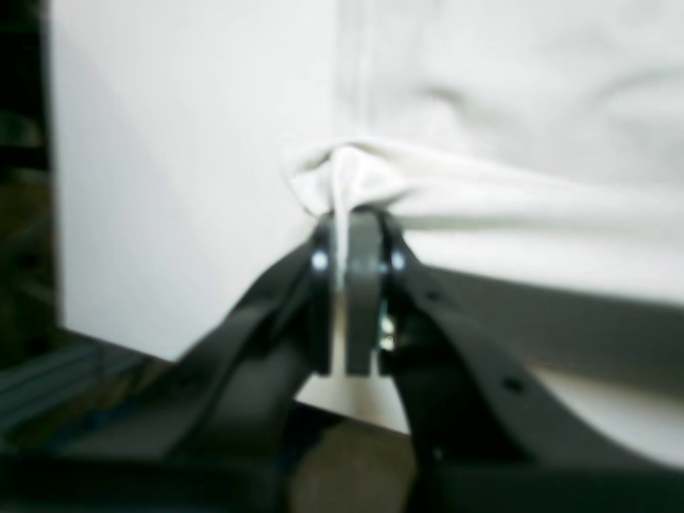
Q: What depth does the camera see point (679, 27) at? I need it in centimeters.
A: Estimated at 14.0 cm.
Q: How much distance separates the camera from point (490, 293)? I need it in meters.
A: The depth is 0.177 m.
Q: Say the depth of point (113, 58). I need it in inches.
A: 9.3 in.
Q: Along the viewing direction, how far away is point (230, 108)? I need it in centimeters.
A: 21.4 cm, roughly.
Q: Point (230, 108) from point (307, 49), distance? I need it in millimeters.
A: The distance is about 53 mm.
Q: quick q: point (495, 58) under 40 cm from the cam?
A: yep
